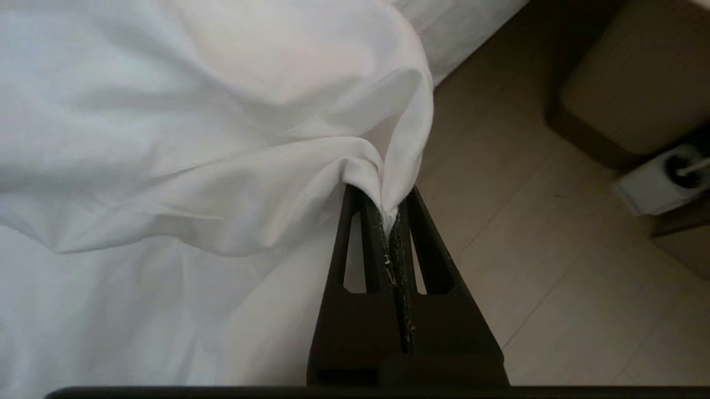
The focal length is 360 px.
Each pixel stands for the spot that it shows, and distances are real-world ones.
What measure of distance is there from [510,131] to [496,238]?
0.285 m

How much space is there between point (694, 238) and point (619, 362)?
315 mm

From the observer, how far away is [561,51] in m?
0.970

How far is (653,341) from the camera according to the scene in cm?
80.5

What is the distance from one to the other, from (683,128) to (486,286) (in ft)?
1.733

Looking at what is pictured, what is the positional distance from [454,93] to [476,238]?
0.388m

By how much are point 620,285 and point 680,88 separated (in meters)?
0.446

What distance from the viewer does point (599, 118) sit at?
0.829 metres

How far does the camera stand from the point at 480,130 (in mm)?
927

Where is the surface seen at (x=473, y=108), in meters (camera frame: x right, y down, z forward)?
(0.307, -0.246, 0.941)

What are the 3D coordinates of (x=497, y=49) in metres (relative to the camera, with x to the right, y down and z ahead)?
(0.387, -0.420, 0.977)

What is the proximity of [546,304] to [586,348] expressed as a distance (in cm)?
12.6

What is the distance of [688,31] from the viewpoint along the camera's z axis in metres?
0.577

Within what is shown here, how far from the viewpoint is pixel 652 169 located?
81.5 cm

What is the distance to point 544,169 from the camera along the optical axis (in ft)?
2.958

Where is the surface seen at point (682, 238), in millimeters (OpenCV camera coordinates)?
(723, 82, 784)

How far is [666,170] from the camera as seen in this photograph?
2.680 ft

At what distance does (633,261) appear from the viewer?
0.846m
